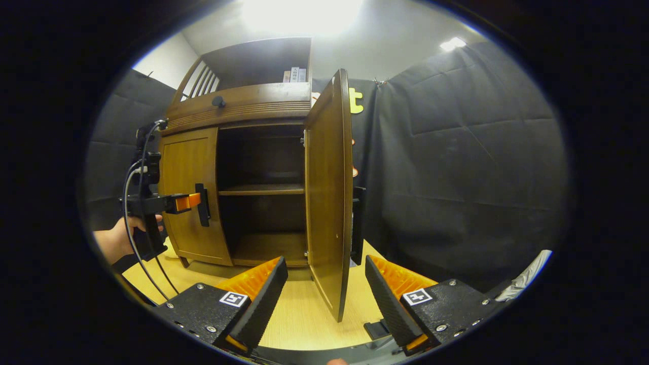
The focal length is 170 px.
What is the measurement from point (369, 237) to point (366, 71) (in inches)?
57.00

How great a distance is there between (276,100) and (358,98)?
855 millimetres

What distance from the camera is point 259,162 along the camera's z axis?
2.081 feet

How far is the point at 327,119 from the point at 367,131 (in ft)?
2.90

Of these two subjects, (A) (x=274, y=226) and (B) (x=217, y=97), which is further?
(A) (x=274, y=226)

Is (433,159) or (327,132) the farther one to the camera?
(433,159)

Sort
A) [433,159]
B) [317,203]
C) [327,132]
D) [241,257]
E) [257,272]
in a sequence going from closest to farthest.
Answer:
[257,272]
[327,132]
[317,203]
[241,257]
[433,159]

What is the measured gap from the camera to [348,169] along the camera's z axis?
0.17 m

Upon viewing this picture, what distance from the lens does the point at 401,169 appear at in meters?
0.79

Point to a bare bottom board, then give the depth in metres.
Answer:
(263, 248), 0.518 metres

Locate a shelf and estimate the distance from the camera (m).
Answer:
[263,190], 0.374 m

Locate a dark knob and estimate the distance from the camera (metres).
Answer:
(219, 101), 0.299 metres

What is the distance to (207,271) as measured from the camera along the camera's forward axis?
1.307 ft

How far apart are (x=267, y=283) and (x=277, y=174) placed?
0.60m

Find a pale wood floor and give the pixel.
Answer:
(299, 314)

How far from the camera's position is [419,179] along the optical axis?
2.233 feet

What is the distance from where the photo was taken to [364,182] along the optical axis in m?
1.03

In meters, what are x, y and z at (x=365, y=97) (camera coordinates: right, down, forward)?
(0.289, -0.726, 0.987)

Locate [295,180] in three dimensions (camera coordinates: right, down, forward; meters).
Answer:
(-0.126, -0.030, 0.677)

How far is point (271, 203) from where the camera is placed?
0.68 meters

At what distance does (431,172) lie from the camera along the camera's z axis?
0.62m
